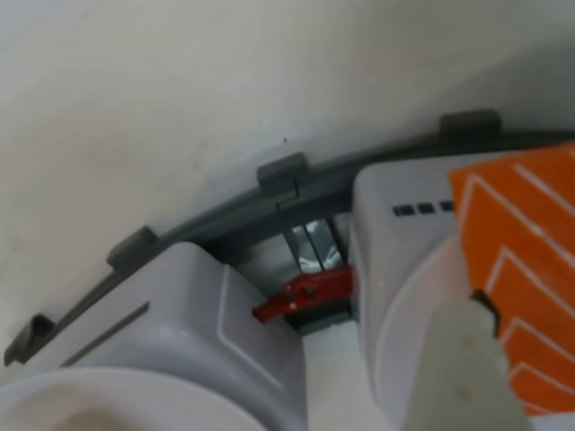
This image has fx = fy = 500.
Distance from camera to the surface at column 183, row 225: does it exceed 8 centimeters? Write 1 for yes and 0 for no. 1
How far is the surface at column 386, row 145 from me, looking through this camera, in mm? 143 millimeters or so.
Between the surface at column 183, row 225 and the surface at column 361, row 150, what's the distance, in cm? roughly 6 centimeters
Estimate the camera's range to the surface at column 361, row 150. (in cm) It's 14 centimeters away.
